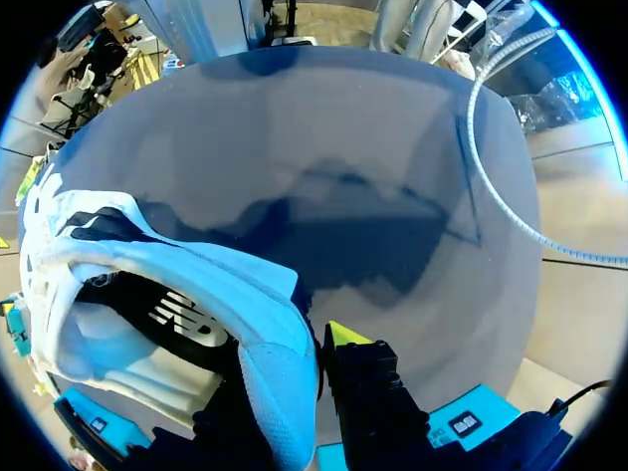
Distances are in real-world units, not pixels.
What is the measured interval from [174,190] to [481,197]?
42.7cm

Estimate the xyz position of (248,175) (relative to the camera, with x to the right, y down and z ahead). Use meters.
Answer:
(-0.071, -0.065, 0.214)

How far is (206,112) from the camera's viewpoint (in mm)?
208

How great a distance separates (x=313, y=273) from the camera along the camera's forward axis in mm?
221

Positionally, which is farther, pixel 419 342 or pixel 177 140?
pixel 419 342

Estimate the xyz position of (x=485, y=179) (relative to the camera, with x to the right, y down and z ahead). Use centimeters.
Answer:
(27.9, -9.4, 25.0)

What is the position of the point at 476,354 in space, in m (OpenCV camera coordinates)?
(0.297, 0.213, 0.249)

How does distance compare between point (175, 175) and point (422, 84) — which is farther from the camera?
point (422, 84)

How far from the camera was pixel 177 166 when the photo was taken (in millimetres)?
205

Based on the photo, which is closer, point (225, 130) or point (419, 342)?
point (225, 130)

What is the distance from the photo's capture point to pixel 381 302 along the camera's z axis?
229mm

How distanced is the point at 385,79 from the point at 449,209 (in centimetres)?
20.9

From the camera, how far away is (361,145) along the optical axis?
8.96 inches

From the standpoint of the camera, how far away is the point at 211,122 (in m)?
0.209

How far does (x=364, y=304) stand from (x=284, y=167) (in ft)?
0.579

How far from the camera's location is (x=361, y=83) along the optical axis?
22.9 centimetres

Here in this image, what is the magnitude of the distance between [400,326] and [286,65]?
0.378 metres

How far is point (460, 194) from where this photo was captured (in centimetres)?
24.3

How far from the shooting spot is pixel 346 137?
22.6 centimetres

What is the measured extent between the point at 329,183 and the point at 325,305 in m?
0.132

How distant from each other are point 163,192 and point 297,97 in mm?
200
